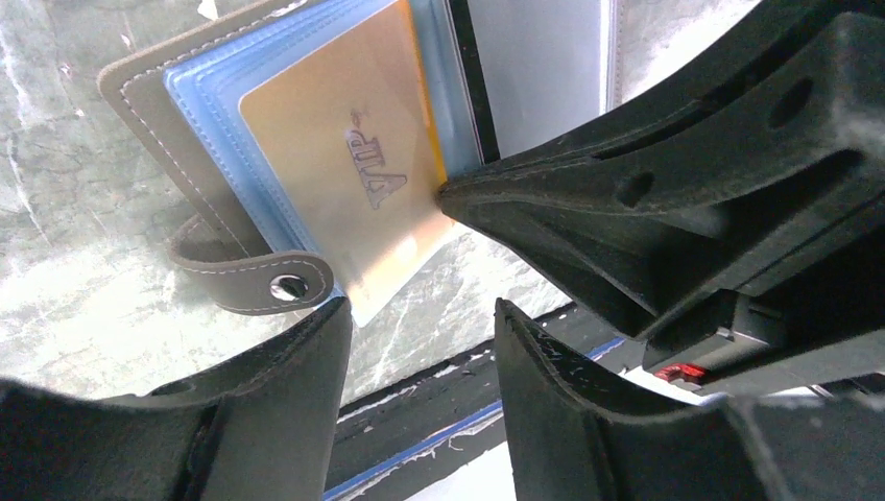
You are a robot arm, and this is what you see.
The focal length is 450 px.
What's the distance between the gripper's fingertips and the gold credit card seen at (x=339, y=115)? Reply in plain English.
The gold credit card is located 2.6 in from the end effector's fingertips.
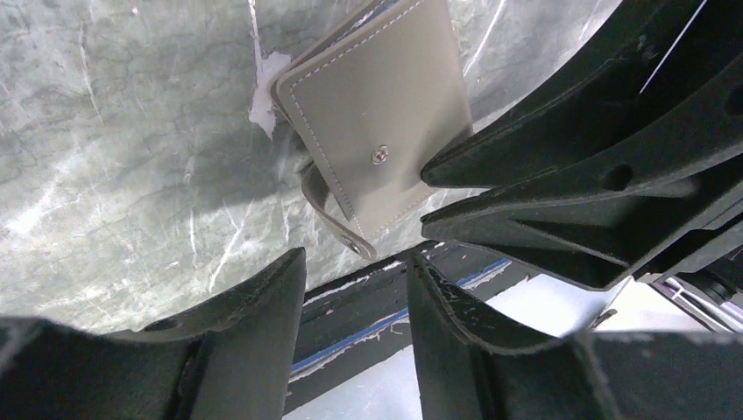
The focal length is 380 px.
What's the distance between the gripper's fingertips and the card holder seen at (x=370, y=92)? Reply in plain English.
The card holder is located 2.5 in from the end effector's fingertips.
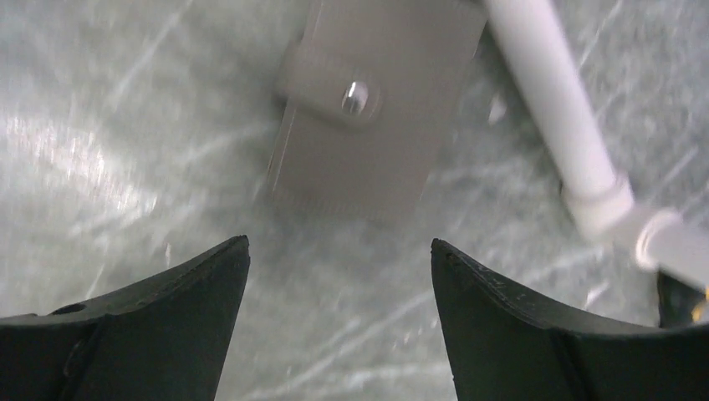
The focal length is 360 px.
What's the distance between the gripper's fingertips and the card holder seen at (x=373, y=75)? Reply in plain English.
The card holder is located 2.9 in from the end effector's fingertips.
